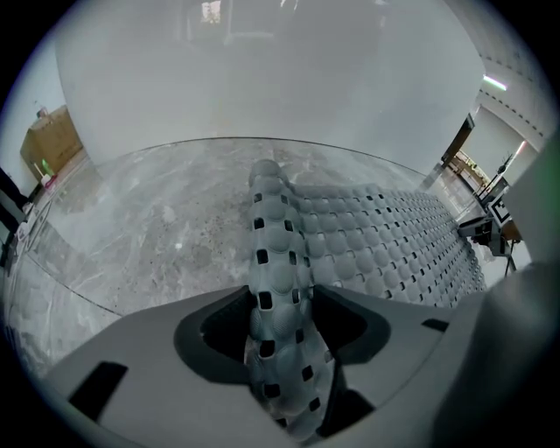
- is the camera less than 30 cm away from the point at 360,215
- Yep
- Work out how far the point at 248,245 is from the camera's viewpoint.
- 12.5 cm
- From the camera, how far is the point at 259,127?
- 25.4 cm
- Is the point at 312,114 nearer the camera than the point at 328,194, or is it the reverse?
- The point at 328,194
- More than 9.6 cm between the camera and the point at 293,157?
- Yep
